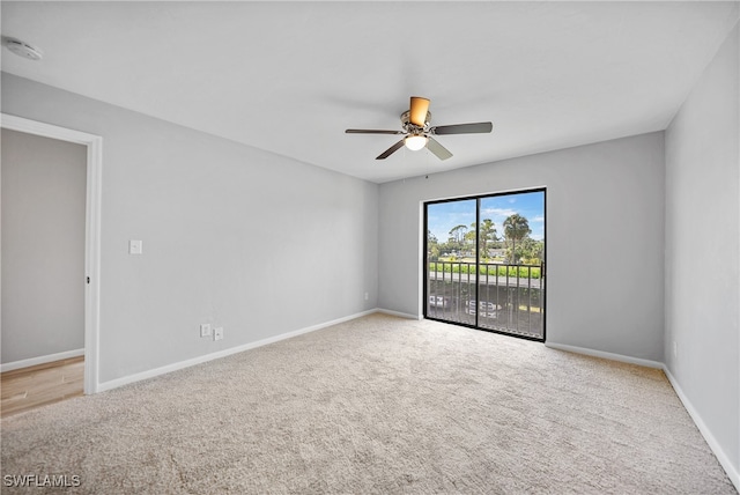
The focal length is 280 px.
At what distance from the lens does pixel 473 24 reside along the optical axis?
5.03 ft

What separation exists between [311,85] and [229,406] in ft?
8.31

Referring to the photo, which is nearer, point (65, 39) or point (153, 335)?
point (65, 39)

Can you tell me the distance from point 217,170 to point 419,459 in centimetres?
325

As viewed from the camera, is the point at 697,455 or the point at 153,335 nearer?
the point at 697,455

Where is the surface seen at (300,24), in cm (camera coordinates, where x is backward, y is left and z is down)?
(-155, 38, -122)

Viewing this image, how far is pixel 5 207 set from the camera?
2809mm

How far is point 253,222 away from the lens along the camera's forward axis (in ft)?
11.4

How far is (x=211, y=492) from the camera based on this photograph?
143 centimetres

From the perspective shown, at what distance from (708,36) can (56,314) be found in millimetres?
5859

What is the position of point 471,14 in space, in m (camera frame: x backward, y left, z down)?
(-1.47, -0.52, -1.20)

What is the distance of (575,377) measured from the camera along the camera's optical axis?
8.91ft

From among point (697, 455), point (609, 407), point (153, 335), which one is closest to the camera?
point (697, 455)

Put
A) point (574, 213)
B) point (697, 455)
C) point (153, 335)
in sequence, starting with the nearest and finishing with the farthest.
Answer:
point (697, 455), point (153, 335), point (574, 213)

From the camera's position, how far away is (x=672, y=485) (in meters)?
1.50

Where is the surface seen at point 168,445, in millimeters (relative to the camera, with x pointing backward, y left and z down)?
(-1763, 1253, 1232)

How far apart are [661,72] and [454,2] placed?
5.47ft

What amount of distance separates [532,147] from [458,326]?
8.84ft

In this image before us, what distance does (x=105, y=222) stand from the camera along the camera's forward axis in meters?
2.41

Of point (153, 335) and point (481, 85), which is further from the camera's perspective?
point (153, 335)

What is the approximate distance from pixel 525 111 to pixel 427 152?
121 centimetres

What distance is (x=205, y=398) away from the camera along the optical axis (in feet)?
7.59

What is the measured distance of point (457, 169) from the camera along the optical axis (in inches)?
170
